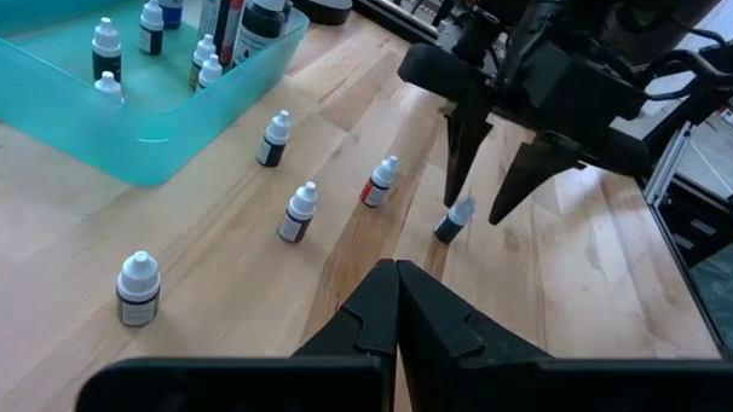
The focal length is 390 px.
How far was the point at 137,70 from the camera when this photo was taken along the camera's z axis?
13.60 inches

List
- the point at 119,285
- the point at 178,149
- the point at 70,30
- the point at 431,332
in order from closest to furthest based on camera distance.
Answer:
the point at 431,332 → the point at 119,285 → the point at 178,149 → the point at 70,30

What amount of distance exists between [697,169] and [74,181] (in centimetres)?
98.5

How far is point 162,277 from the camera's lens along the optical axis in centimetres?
22.3

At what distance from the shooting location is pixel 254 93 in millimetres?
364

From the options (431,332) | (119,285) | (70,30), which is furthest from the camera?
(70,30)

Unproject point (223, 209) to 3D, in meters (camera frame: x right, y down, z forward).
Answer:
(-0.101, 0.003, 0.275)

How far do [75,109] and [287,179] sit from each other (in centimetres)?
14.8

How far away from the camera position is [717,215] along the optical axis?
2.309 ft

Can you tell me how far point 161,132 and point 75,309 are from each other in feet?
0.347

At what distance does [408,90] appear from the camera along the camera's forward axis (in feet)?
1.829

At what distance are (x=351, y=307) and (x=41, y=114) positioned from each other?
0.850ft

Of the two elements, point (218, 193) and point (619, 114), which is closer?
point (619, 114)

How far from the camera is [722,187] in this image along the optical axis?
0.774 metres

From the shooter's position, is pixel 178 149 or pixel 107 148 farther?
pixel 178 149

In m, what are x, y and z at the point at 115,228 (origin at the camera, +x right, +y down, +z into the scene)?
(-0.150, 0.014, 0.232)

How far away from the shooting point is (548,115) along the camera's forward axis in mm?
239

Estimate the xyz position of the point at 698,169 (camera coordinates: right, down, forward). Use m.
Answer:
(0.654, -0.071, 0.767)

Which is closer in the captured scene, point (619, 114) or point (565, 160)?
point (619, 114)

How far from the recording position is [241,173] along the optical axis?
0.308 metres

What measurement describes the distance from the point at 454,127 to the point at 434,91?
0.033 metres

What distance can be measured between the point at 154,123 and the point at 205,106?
5.1 cm

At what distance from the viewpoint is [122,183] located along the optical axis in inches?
10.09
